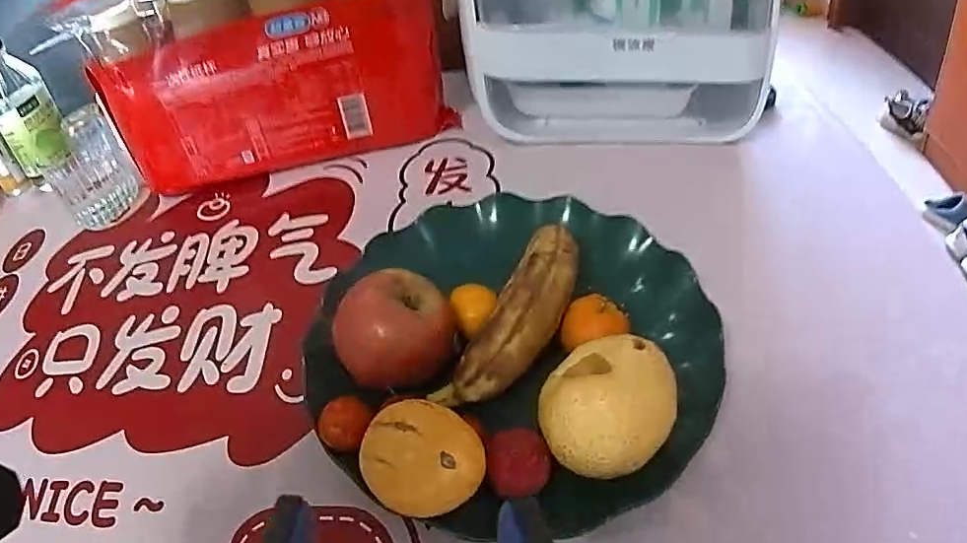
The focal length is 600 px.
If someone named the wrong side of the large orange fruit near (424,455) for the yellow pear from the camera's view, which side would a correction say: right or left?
right

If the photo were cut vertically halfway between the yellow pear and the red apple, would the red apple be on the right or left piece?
left

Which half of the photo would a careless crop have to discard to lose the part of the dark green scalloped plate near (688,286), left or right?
right

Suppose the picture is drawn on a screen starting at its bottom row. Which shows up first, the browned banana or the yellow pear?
the yellow pear

